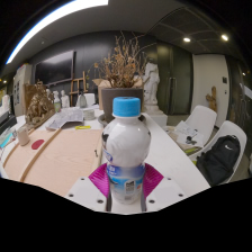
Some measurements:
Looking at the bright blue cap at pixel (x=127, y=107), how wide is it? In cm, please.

1.8 centimeters

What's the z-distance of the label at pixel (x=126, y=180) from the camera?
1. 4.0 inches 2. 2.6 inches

1.

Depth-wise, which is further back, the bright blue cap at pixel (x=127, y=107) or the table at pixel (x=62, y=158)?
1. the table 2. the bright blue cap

1.

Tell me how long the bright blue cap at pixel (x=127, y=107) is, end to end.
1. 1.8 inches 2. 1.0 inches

2.

